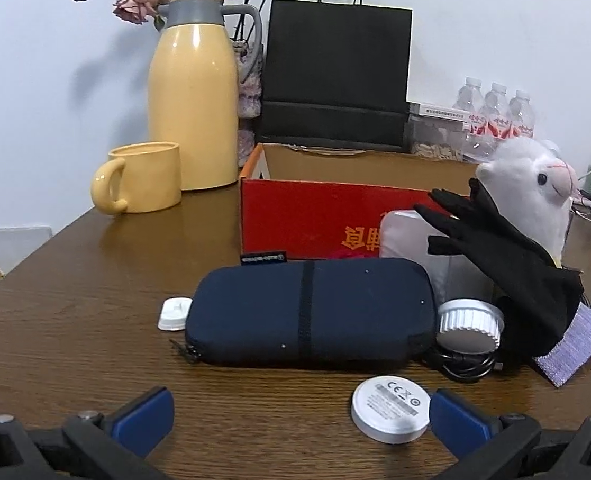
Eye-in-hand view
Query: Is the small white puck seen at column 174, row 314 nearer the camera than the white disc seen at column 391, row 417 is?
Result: No
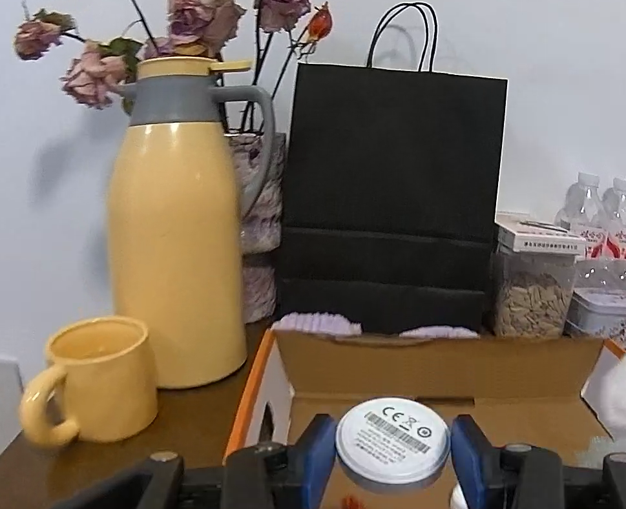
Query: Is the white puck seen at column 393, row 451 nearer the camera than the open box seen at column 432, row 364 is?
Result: Yes
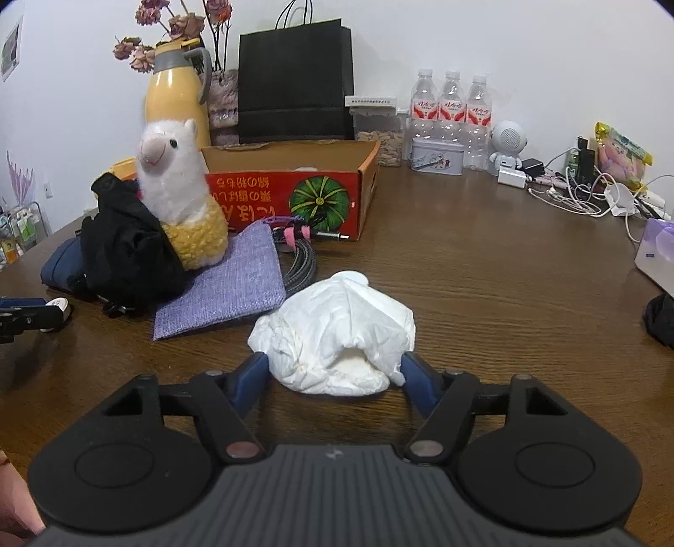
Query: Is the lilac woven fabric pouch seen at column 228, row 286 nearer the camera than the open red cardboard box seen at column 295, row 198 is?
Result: Yes
